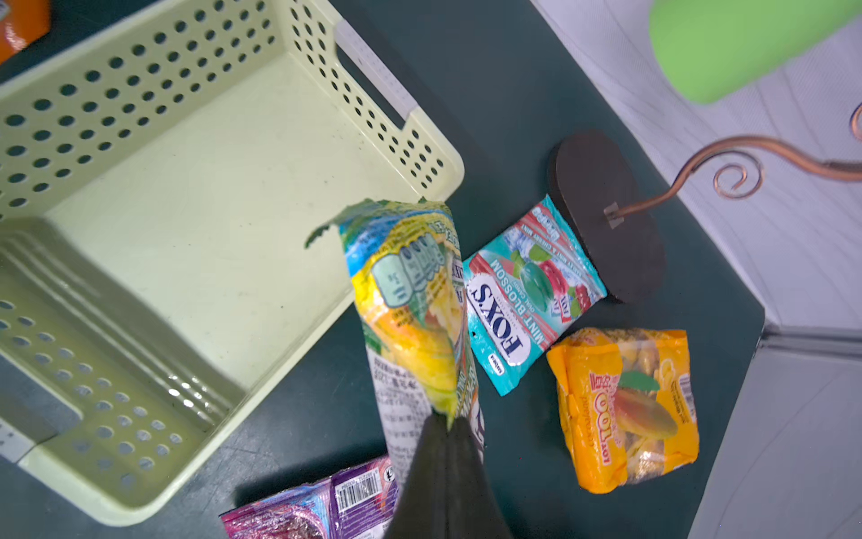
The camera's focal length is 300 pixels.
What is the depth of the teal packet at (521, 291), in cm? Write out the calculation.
Physical span ~ 12.8 cm
Endpoints: (484, 246), (558, 337)
Span in the image = sqrt((558 - 484)**2 + (337 - 246)**2) = 117 px
Distance from the camera = focal length * physical span / span in the image = 300 * 12.8 / 117 = 32.8 cm
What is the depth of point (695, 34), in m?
0.18
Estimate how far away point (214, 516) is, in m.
0.24
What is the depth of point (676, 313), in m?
0.44
